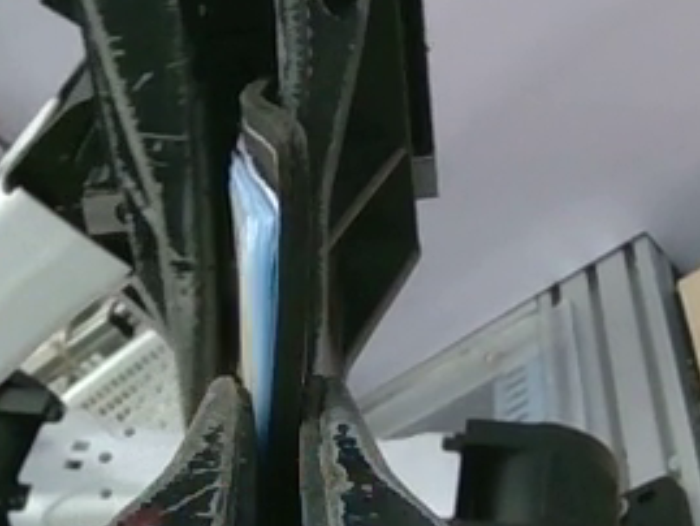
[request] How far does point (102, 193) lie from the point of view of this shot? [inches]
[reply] Looks like 10.0in.
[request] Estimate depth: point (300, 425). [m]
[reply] About 0.124m.
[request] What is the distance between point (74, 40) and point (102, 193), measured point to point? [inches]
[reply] About 18.9in apart.
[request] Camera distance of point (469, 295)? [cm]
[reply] Its depth is about 81.1cm.
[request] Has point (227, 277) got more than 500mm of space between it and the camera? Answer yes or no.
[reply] no
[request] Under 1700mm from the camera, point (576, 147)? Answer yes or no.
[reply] yes
